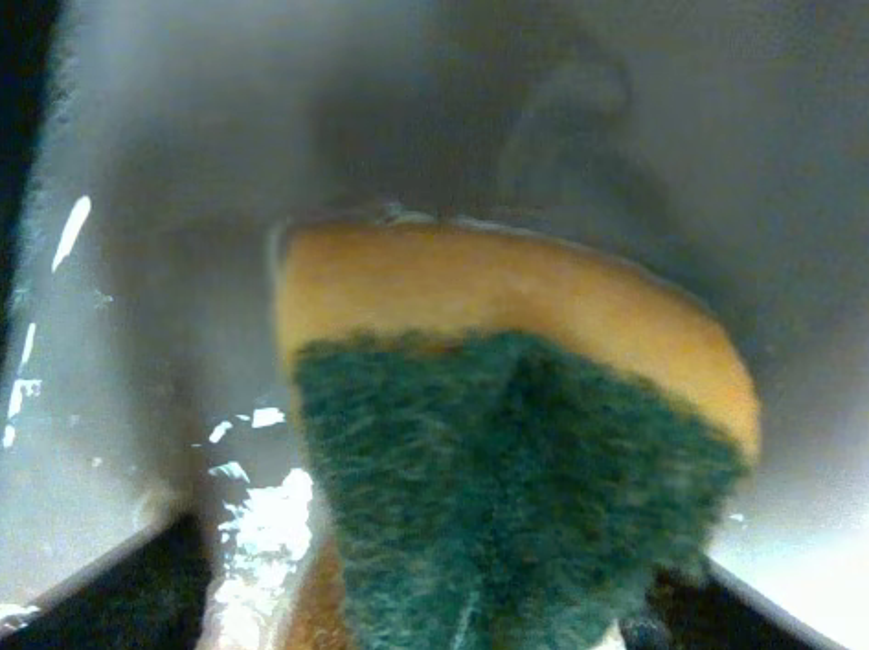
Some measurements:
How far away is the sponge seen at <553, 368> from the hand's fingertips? 4.5 centimeters in a straight line.
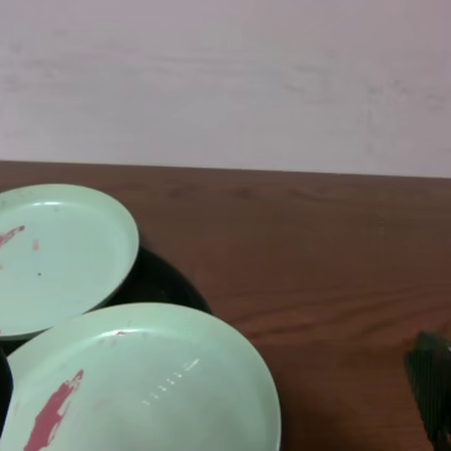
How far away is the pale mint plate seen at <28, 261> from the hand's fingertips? 30.7 centimeters in a straight line.
